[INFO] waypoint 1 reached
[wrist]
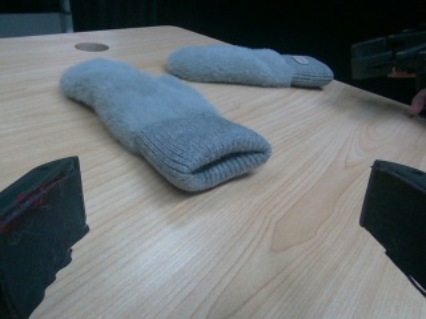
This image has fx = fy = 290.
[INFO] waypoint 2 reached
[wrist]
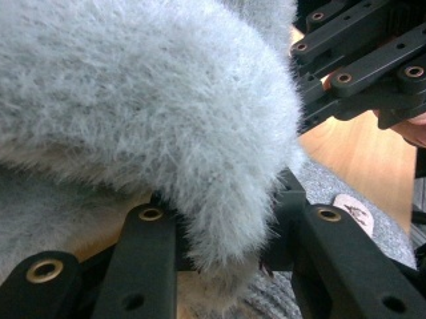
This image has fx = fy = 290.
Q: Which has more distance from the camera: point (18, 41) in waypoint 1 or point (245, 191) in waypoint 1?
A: Point (18, 41) in waypoint 1 lies farther out.
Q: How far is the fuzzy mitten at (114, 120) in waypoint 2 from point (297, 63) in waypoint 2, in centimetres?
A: Roughly 10.7 centimetres.
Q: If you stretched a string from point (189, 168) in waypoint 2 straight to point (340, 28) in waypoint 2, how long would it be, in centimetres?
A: Looks like 11.4 centimetres.
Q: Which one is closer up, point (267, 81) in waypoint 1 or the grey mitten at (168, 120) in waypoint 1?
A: The grey mitten at (168, 120) in waypoint 1 is closer to the camera.
